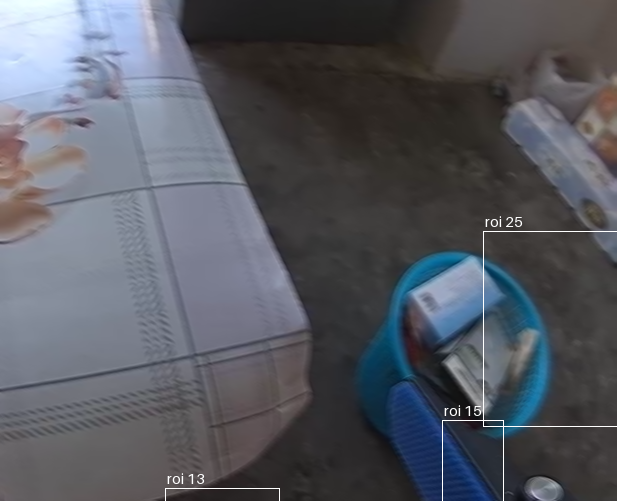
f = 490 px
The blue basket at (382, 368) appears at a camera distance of 62.1 centimetres.
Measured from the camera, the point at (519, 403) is 59.0 centimetres away.
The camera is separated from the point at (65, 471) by 17.1 centimetres.
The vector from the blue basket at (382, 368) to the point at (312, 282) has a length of 23.5 centimetres.
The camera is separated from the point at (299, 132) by 99.8 centimetres.
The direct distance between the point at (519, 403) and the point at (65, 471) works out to 58.0 centimetres.
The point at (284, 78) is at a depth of 109.1 centimetres.
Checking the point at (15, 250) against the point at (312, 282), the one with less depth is the point at (15, 250).
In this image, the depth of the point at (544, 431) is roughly 80.6 centimetres.
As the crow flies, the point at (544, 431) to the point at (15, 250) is 91.1 centimetres.
